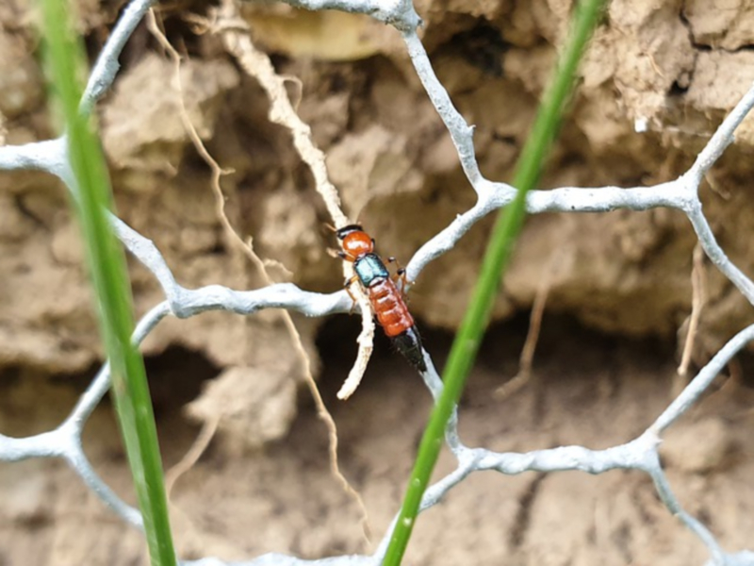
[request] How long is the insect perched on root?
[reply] 1.1 cm.
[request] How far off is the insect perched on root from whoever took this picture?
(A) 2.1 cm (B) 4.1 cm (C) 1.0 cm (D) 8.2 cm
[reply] (D) 8.2 cm
